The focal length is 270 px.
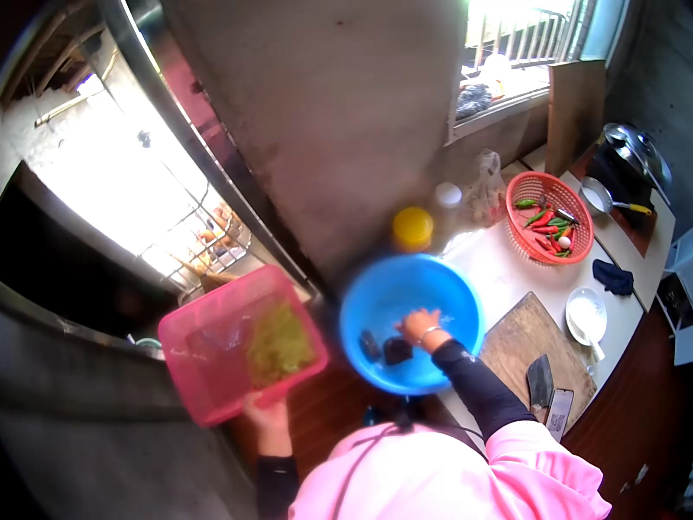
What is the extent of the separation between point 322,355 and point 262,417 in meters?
0.167

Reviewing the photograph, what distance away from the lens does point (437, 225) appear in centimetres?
66.9

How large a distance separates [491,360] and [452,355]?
23.3 cm

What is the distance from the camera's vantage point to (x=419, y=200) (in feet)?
2.155

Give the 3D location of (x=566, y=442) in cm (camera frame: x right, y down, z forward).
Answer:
(122.1, 104.9, 83.4)

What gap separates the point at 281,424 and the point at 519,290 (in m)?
0.700

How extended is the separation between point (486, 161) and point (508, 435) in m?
0.655

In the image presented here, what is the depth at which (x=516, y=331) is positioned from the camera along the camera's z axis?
555mm

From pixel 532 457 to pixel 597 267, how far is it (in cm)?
80.9

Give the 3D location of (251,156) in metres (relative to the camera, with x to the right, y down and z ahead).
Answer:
(-0.130, -0.137, 0.322)

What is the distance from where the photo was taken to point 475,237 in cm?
72.2

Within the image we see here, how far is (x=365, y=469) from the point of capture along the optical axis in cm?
23.8

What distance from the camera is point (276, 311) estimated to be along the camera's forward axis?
531 millimetres

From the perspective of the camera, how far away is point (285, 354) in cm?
48.5

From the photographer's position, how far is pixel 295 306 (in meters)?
0.531

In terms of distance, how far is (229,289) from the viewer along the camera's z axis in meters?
0.508

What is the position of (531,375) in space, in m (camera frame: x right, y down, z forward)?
(0.456, 0.291, 0.498)

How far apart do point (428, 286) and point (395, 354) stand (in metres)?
0.185
